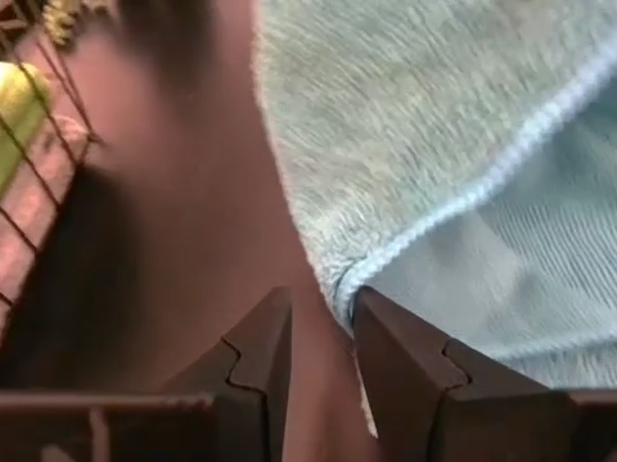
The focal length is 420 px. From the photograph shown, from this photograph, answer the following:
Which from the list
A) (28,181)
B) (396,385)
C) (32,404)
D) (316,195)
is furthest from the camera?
(28,181)

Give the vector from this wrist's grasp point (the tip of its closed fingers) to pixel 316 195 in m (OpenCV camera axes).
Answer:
(-0.001, -0.032, 0.026)

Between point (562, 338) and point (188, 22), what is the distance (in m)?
0.308

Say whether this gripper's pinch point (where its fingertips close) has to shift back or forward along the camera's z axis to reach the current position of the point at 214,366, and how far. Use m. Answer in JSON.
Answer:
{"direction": "back", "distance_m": 0.046}

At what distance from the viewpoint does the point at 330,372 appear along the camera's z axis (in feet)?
0.487

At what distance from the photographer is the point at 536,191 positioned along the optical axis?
157 mm

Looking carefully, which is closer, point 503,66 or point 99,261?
point 503,66

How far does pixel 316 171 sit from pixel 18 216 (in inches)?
5.35

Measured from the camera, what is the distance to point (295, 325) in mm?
160

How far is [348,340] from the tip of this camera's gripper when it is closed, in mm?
50

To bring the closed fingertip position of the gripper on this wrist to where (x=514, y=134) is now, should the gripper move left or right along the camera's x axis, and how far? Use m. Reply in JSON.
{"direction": "right", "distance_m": 0.050}

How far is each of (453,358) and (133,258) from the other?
0.162 m

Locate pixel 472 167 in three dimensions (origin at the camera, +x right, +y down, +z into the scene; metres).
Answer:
(0.045, -0.017, 0.116)

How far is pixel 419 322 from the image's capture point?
0.083 m

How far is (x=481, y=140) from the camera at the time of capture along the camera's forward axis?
115 mm

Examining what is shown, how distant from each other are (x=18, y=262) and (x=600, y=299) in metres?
0.227

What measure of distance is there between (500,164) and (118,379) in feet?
0.503

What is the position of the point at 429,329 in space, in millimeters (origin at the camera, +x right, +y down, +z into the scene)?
(23, 19, 80)

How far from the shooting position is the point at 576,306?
13.8 cm

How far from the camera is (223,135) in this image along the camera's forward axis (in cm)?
22.9

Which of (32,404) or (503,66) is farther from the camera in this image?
(503,66)

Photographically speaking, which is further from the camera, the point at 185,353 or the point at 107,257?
the point at 107,257

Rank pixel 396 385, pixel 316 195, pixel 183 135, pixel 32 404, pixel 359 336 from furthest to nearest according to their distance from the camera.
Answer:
pixel 183 135, pixel 316 195, pixel 359 336, pixel 396 385, pixel 32 404

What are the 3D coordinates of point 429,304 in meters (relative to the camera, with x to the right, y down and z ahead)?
(0.041, 0.025, 0.143)

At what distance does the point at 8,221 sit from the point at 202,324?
94 mm

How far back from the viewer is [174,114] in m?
0.247

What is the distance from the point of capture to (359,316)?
0.315 ft
